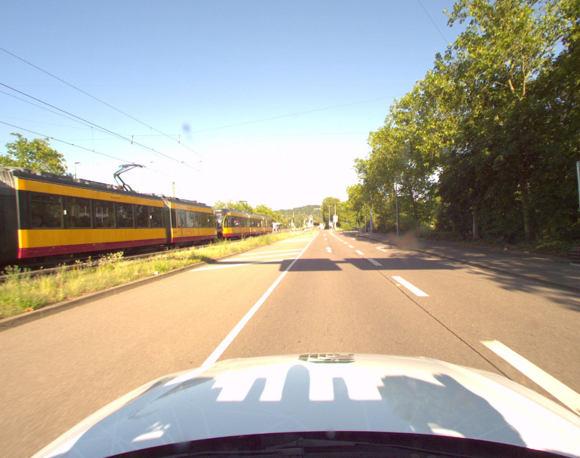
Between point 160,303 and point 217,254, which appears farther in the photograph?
point 217,254

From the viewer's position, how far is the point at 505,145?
13.1 metres

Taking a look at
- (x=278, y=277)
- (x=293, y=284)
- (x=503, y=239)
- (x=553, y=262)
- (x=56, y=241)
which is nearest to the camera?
(x=293, y=284)

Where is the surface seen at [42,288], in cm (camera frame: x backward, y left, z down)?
(-734, 487, 117)

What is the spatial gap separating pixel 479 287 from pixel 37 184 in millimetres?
15564

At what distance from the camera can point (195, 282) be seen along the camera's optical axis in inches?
381

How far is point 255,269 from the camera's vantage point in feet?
41.1

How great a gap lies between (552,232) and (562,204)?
1.53m

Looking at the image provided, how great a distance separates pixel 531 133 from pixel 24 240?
64.8 feet

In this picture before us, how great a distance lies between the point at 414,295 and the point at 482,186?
596 inches

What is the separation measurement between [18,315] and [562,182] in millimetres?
17207

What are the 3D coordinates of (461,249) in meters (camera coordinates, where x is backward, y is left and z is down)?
(-18.85, -9.97, 1.19)

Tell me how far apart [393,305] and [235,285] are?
422 cm

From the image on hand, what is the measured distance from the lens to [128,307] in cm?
665

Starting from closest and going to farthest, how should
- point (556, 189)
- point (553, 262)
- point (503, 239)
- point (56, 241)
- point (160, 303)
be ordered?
point (160, 303)
point (553, 262)
point (556, 189)
point (56, 241)
point (503, 239)

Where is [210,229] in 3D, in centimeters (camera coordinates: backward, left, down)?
(-3327, 729, 7)

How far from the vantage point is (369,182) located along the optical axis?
47.7m

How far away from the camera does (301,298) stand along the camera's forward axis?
7156 millimetres

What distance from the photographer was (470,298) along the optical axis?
22.0ft

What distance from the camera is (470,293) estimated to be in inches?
287

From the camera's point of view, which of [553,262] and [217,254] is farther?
[217,254]

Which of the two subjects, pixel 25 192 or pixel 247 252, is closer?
pixel 25 192

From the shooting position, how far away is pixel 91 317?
19.6 ft
